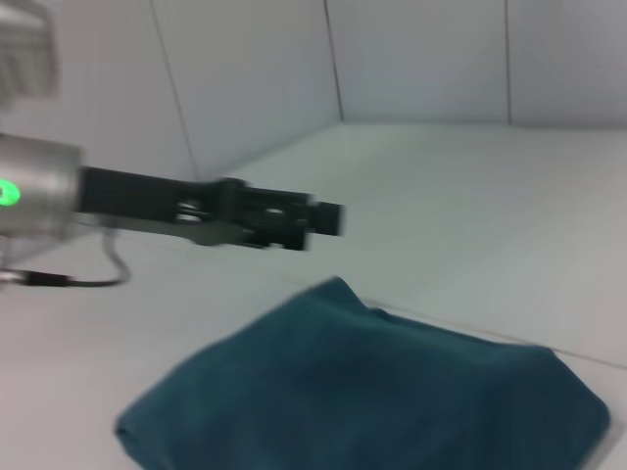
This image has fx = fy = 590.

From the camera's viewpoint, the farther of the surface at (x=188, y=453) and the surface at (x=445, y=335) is the surface at (x=445, y=335).
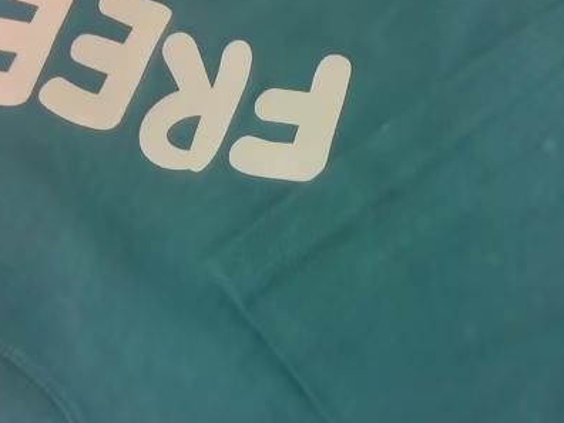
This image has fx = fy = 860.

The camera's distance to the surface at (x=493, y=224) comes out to 26.3 cm.
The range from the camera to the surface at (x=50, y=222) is 30.9 cm.
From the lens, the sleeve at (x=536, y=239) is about 25.8 cm away.
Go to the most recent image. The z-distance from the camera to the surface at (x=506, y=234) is 26.1 cm.
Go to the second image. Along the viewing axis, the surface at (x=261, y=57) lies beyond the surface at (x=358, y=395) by 5.6 cm.
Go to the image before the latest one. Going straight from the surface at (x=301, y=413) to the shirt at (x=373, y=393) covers 5.4 cm.
